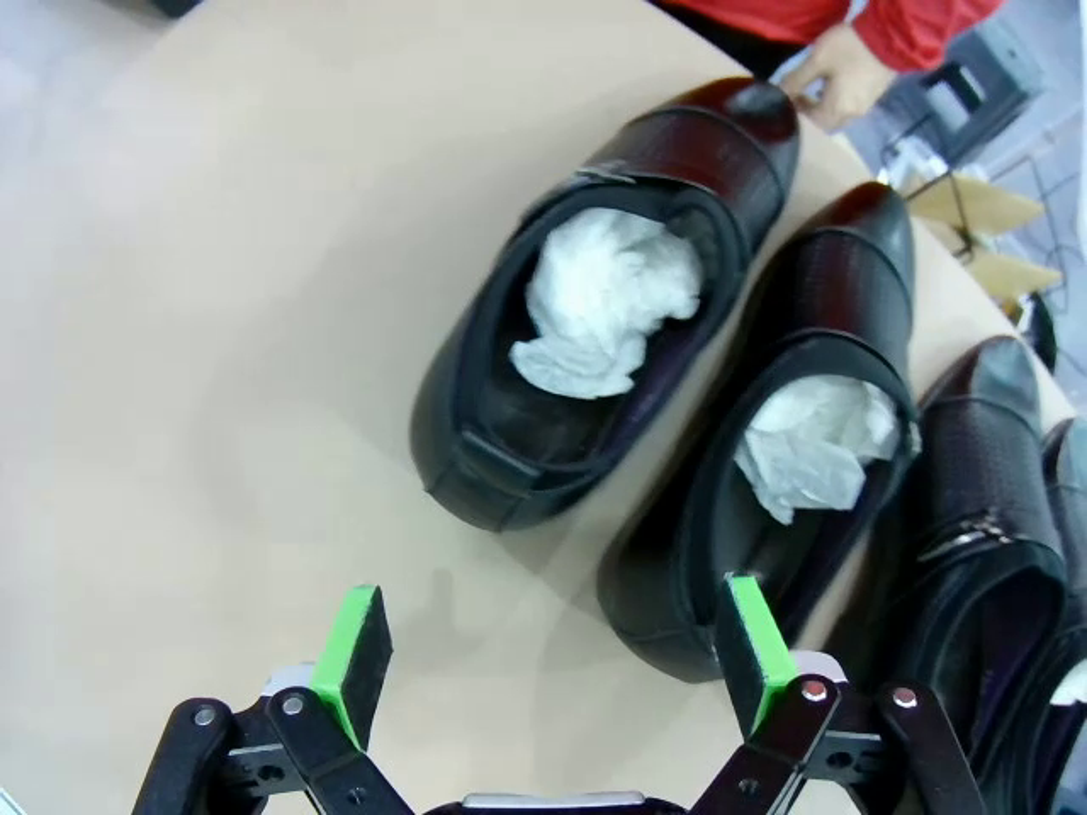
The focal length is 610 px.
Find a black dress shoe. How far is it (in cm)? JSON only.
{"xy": [506, 450], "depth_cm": 18.6}
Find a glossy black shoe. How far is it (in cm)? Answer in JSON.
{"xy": [957, 610], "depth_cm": 20.2}
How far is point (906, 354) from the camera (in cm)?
22.7
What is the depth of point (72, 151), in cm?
24.8
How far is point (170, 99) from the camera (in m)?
0.262
